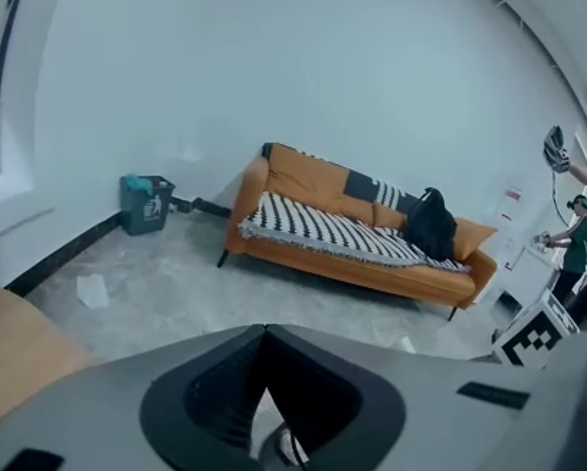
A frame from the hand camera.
(1) If I'm looking through this camera, how far away is the small teal bin at pixel (144, 202), in metres?
Solution: 0.916 m
(2) I'd like the distance from the camera to the point at (274, 35). Answer in metres.
Solution: 1.037 m
(3) How far is the point at (377, 124) from where the picture was taken, in metres?
Solution: 1.357 m
(4) How far does the point at (443, 293) sit from the small teal bin at pixel (144, 202), in metres?
Solution: 1.708 m
(5) Estimate how far the point at (446, 84) lies from the point at (399, 140) in the physical scene. Answer in metres.
Solution: 0.616 m
(6) From the camera, how far is the point at (443, 293), in metres?
Solution: 1.158 m
(7) The point at (321, 81) or the point at (107, 258), which one's closer?
Solution: the point at (107, 258)
